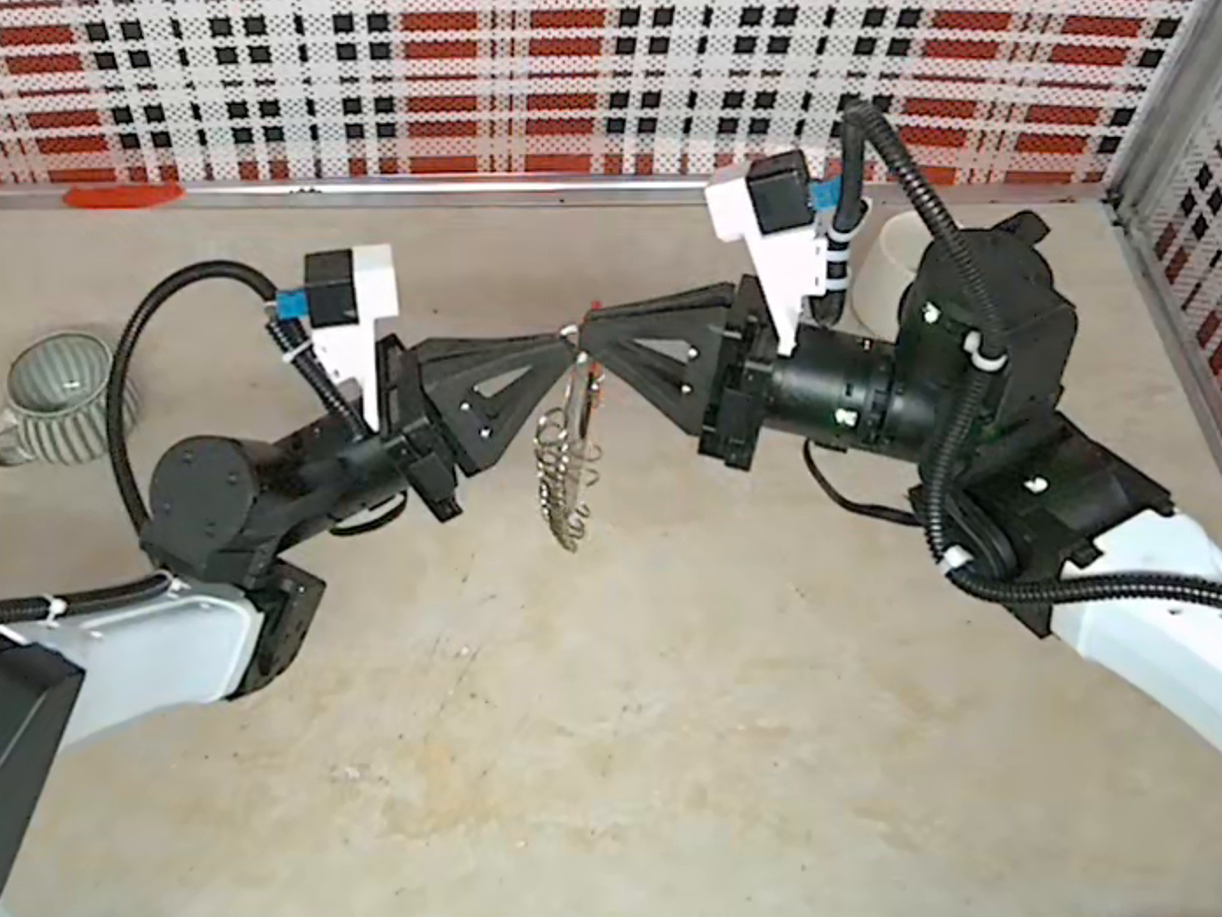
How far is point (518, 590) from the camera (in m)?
0.97
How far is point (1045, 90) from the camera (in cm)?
121.1
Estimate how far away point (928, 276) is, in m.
0.57
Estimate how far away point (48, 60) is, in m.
1.18
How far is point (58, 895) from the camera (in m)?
0.83
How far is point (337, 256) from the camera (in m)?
0.65
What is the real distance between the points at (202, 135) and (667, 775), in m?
0.74
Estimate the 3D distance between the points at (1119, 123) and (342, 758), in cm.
92.7
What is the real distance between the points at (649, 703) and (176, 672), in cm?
41.3
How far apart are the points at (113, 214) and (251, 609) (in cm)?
68.2
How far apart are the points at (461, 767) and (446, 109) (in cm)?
63.2
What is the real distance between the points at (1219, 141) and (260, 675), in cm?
97.7
